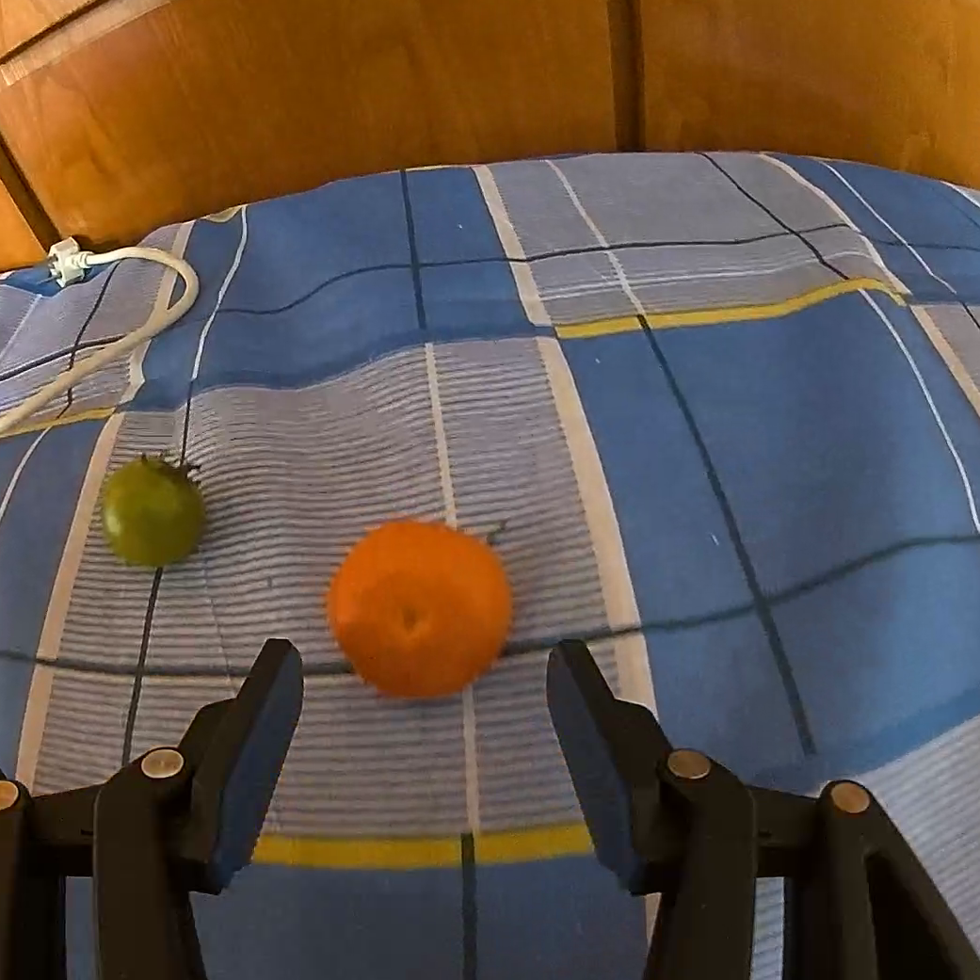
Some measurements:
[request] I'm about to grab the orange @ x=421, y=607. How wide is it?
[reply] It's about 3.9 centimetres across.
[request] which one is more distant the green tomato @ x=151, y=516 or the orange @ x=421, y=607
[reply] The green tomato sits farther back.
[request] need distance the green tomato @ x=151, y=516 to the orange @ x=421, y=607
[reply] 8.8 centimetres or so.
